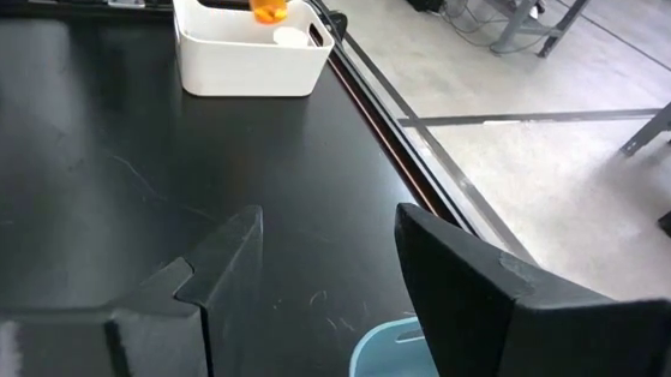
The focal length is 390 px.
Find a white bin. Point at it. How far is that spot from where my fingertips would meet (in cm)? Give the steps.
Where the fingertips would meet: at (337, 226), depth ≈ 10.9 cm
White bin: at (234, 60), depth ≈ 46.1 cm
Ahead = object depth - fingertip depth = 46.1 - 10.9 = 35.2 cm
Right of the fingertips ≈ -8.7 cm
Down from the fingertips ≈ -13.5 cm
Straight-line distance = √(ahead² + right² + down²) = √(35.2² + (-8.7)² + (-13.5)²) = 38.7 cm
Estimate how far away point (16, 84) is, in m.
0.431
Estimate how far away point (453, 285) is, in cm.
7.6
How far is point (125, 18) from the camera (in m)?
0.581
